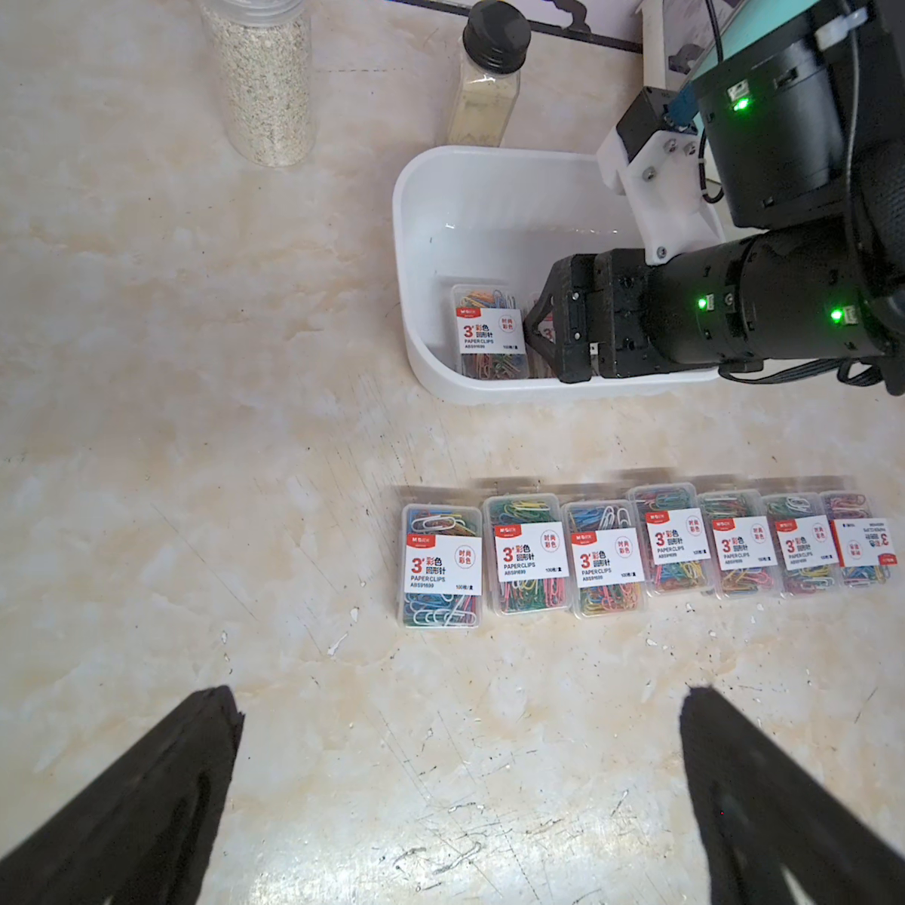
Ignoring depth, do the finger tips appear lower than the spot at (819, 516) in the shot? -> yes
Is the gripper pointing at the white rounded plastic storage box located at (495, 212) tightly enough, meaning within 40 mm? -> no
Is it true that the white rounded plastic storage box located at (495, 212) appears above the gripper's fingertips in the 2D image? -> yes
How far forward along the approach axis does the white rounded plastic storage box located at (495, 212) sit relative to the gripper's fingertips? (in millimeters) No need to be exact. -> around 354 mm
